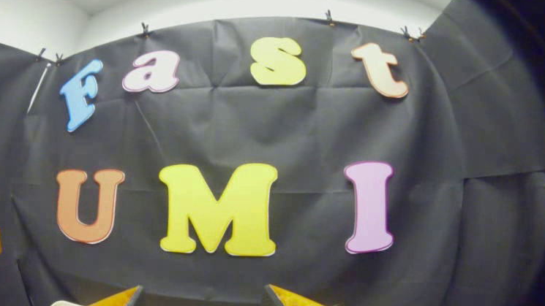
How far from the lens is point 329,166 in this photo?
702mm

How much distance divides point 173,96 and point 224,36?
34.6cm

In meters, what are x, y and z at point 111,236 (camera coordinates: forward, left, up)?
(0.609, 0.517, -0.297)

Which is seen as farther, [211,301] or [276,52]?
[276,52]

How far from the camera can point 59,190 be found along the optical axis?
0.637 metres

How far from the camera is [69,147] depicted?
0.695 meters

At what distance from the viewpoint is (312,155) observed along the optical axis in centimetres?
71.0

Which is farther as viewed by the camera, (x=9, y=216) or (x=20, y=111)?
(x=20, y=111)

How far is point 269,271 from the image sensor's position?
2.014 ft

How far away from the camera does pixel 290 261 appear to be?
624 mm

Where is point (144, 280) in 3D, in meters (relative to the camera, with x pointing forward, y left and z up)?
(0.575, 0.386, -0.447)

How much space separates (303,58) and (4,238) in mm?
1465

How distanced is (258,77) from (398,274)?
840 mm

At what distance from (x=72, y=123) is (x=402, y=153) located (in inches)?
47.80

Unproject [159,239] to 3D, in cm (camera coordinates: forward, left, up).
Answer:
(62.6, 33.5, -29.5)

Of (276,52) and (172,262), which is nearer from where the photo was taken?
(172,262)

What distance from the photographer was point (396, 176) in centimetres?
68.6

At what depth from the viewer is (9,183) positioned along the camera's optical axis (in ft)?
1.955

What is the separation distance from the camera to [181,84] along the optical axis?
2.514ft

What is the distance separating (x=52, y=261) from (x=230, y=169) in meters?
0.838

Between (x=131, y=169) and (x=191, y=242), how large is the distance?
0.333 m
